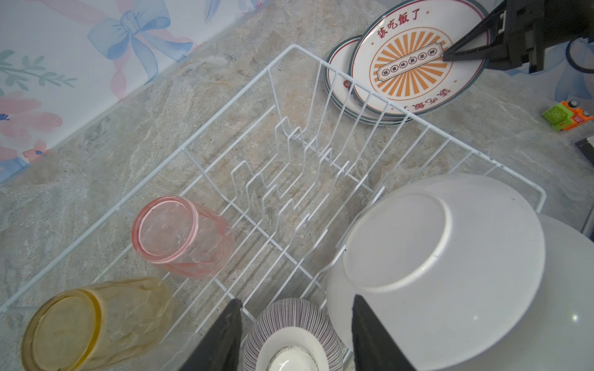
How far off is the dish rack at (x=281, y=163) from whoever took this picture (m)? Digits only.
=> 0.352
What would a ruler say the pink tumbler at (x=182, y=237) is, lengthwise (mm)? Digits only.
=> 115
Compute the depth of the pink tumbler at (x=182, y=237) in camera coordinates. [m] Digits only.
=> 0.199
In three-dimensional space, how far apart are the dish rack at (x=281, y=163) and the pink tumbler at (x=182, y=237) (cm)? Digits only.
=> 19.5
